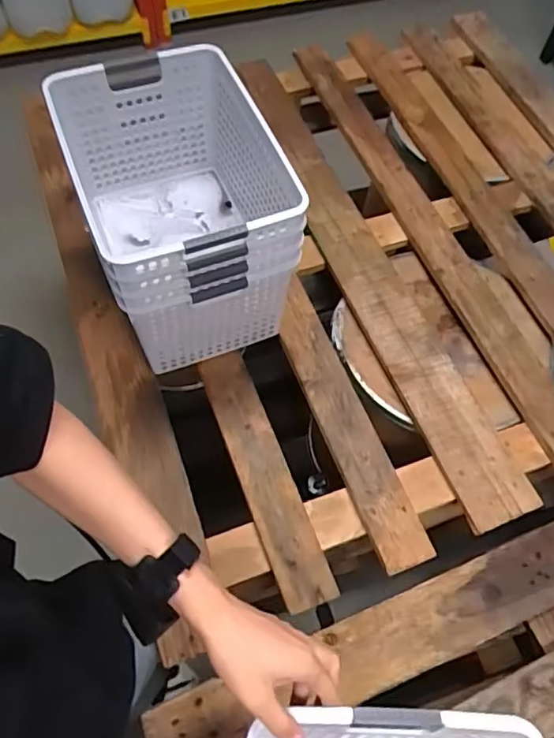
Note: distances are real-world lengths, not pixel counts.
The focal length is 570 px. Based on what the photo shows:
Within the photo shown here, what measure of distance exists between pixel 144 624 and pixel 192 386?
1014 millimetres

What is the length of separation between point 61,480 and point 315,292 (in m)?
0.77

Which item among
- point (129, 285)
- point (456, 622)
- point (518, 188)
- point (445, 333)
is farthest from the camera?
point (518, 188)

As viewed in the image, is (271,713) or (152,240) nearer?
(271,713)

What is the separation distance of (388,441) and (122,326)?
0.48 meters

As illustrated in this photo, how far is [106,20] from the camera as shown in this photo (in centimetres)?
222.4

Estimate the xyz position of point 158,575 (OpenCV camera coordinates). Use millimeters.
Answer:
(-90, 156, 431)

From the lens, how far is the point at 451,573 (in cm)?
77.5

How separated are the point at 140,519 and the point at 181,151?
0.70 m

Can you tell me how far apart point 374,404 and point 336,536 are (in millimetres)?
240

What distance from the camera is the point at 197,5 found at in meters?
2.20

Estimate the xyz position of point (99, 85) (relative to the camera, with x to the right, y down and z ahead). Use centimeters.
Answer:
(-25.2, -40.3, 81.0)

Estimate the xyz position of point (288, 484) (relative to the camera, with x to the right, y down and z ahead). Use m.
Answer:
(0.017, 0.169, 0.831)

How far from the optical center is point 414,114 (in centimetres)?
134.5

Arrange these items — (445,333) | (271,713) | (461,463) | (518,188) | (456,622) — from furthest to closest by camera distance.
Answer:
(518,188) → (445,333) → (461,463) → (456,622) → (271,713)

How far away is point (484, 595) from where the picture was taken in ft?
2.52

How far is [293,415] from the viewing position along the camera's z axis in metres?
1.44

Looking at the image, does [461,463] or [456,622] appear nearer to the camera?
[456,622]

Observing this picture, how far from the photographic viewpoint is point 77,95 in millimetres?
820

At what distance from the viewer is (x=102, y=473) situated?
1.418ft

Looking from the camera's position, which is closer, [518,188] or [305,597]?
[305,597]

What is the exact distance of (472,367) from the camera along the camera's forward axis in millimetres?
973

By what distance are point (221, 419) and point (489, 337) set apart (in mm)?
467
